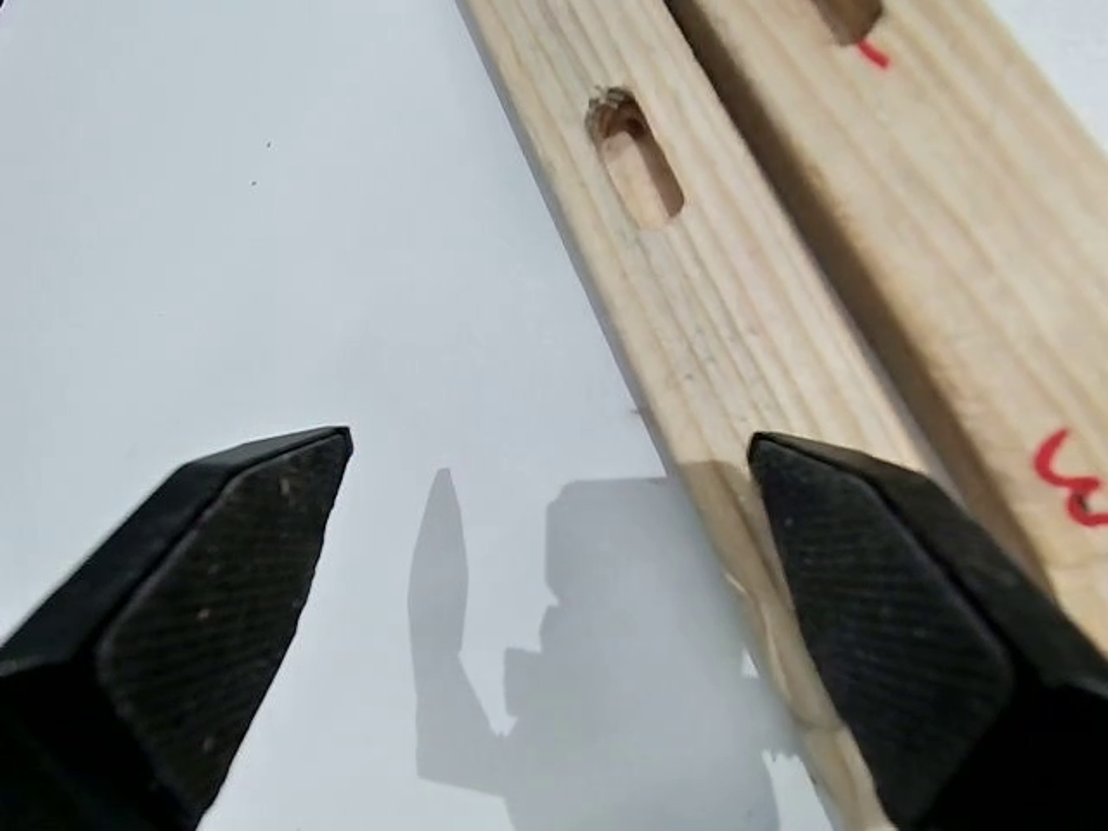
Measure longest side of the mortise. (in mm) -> 33 millimeters
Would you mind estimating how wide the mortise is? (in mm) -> 12 millimeters
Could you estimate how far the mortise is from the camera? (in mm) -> 114 millimeters
